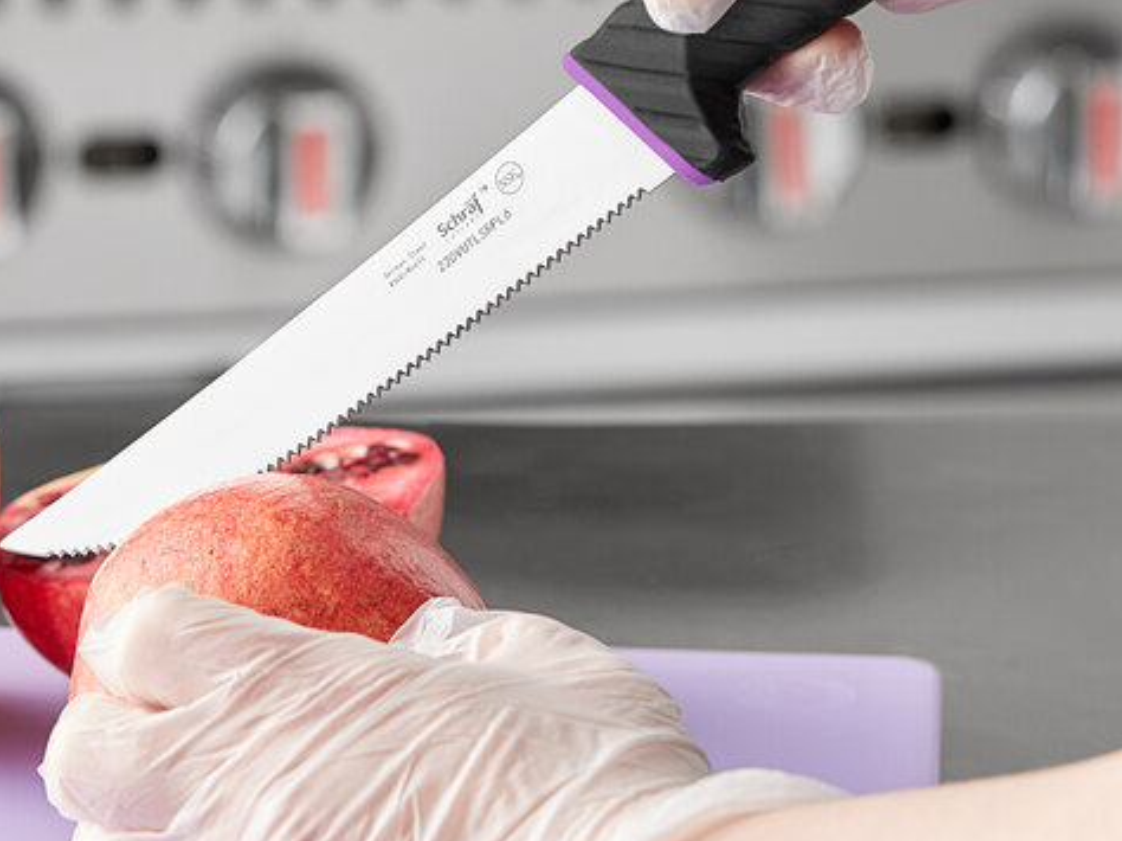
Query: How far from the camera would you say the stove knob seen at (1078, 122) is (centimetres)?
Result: 102.8 cm.
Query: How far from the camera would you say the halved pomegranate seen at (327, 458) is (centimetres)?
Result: 74.6 cm.
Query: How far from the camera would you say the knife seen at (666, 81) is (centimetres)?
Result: 70.4 cm.
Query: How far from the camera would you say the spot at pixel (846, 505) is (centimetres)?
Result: 83.0 cm.
